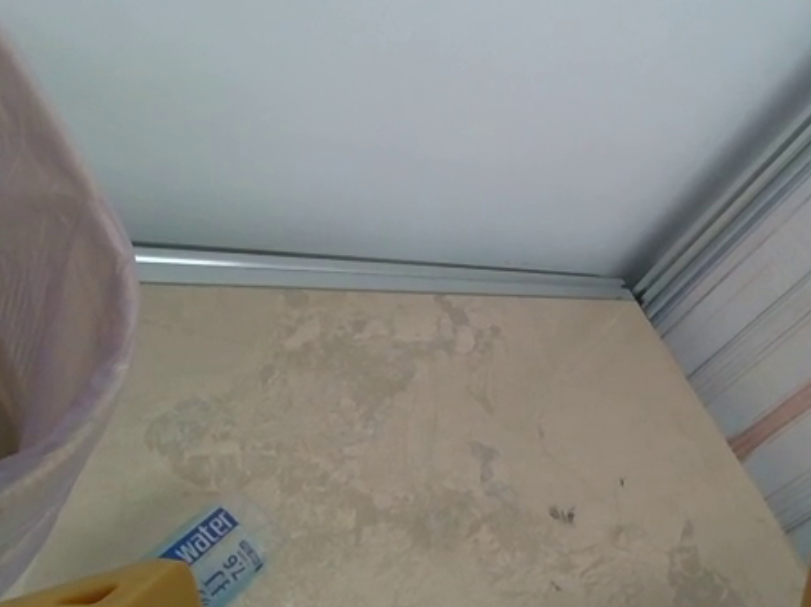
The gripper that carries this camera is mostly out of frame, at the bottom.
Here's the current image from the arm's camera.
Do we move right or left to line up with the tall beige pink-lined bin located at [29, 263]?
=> Left
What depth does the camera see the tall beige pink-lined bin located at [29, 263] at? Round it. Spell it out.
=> Twenty-four centimetres
